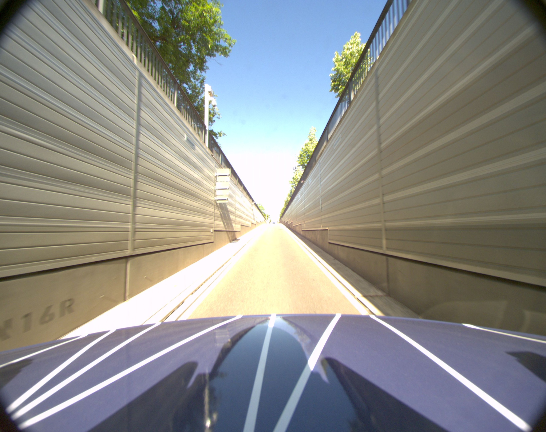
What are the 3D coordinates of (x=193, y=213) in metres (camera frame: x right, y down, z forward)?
(-2.75, -0.15, 6.51)

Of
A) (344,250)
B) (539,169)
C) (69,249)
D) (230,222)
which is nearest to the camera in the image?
(539,169)

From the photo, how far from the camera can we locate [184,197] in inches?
235

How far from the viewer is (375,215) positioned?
3900 mm

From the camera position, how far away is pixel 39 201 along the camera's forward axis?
7.53 feet

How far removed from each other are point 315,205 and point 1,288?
9.25 m

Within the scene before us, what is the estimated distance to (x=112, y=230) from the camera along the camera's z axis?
329 centimetres

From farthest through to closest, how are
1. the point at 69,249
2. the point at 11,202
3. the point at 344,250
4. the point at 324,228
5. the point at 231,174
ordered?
the point at 231,174 > the point at 324,228 > the point at 344,250 > the point at 69,249 > the point at 11,202

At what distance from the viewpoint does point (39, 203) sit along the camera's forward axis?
2.27 meters

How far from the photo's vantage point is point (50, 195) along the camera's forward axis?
2399 mm

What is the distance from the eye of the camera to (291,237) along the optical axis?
15077 millimetres

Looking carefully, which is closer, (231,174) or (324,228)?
(324,228)

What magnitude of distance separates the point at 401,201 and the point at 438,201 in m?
0.67

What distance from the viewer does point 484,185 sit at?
189 cm

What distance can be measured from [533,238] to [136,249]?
5396mm

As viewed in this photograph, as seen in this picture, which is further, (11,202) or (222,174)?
(222,174)

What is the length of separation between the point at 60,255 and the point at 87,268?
435 mm

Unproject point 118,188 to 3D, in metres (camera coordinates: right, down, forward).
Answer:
(-2.79, -0.53, 3.43)

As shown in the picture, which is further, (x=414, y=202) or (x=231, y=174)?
(x=231, y=174)

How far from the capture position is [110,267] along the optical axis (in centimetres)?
324

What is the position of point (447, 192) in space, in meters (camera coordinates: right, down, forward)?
(2.05, -0.31, 2.26)

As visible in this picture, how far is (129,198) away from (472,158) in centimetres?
511

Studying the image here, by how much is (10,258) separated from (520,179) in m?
4.94
